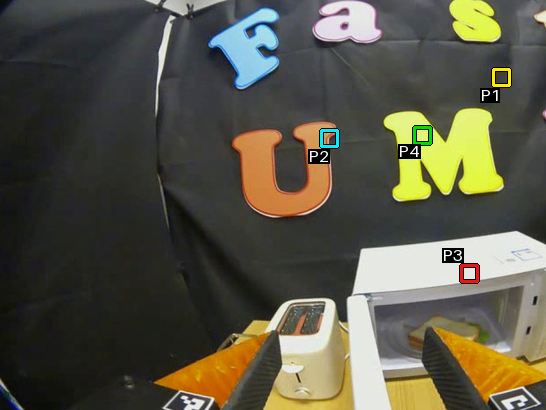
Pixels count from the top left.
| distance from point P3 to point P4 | 55 cm |
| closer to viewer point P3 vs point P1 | Point P3 |
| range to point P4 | 74 cm |
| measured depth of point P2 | 81 cm |
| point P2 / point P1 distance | 64 cm |
